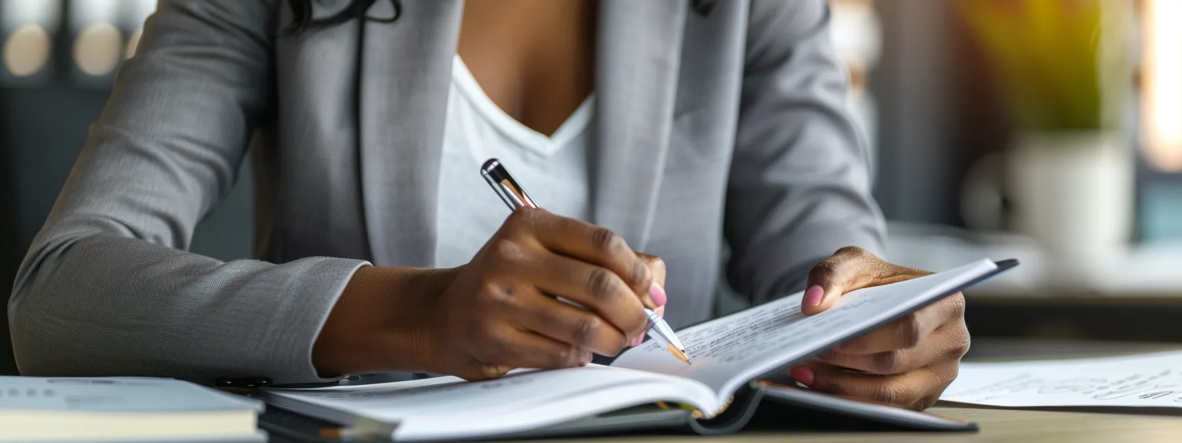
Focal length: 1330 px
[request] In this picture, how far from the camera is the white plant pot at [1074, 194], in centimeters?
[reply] 134 cm
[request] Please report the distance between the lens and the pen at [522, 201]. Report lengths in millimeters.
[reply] 577 mm
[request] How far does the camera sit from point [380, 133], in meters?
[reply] 0.77 m
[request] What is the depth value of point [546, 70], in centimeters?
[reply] 86 cm
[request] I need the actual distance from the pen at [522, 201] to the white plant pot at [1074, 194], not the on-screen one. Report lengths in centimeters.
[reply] 92 cm
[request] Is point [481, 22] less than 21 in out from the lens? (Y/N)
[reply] N
